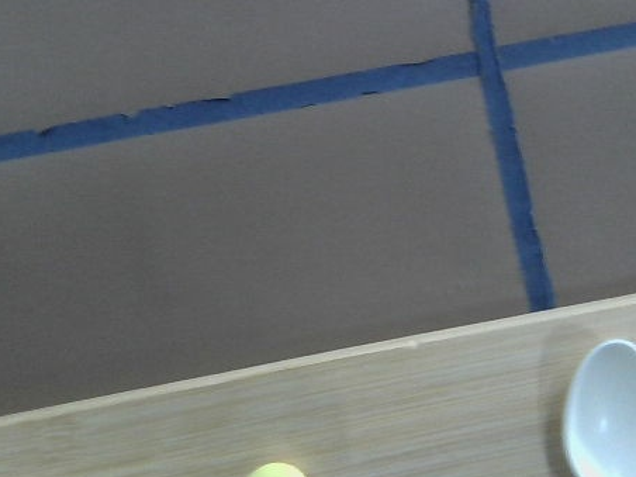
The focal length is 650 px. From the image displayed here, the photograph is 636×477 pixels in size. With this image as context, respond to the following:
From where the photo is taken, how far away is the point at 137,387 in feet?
0.76

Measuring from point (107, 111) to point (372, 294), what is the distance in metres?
0.12

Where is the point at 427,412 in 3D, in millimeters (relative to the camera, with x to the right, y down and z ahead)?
(36, 58, 216)

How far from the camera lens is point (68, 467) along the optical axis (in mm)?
207

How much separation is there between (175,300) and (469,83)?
5.32 inches

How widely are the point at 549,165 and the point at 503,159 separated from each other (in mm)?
18

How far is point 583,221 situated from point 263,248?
119mm

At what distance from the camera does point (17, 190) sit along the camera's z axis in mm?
238

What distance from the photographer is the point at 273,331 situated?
0.23 metres

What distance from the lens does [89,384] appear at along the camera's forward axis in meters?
0.23

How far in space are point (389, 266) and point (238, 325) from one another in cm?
5.8

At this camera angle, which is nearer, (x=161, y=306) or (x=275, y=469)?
(x=275, y=469)

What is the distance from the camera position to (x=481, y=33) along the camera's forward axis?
0.25 m

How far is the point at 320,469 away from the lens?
0.21 metres

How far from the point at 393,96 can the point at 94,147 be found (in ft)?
0.36

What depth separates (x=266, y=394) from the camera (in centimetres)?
21.4

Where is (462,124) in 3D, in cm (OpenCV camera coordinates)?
(5.4, -4.3, 24.3)

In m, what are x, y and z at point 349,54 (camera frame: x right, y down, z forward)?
(0.012, -0.070, 0.245)

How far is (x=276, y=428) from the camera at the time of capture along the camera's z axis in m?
0.21

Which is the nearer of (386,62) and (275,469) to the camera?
(275,469)
